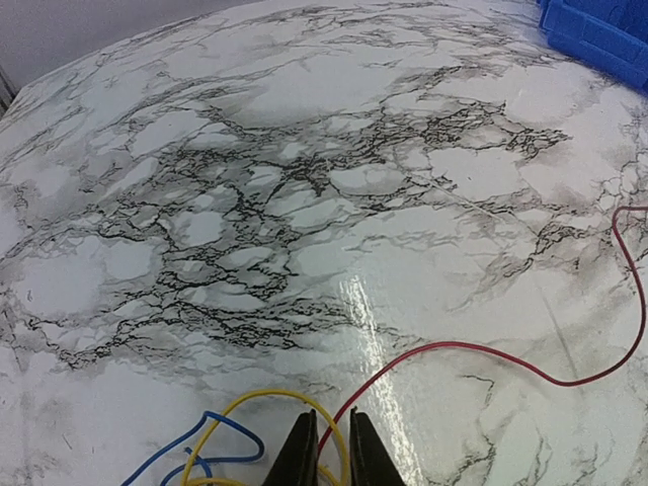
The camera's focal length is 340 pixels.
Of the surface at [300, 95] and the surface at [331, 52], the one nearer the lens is the surface at [300, 95].
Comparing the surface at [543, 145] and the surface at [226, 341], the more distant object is the surface at [543, 145].
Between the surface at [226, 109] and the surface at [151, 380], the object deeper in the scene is the surface at [226, 109].
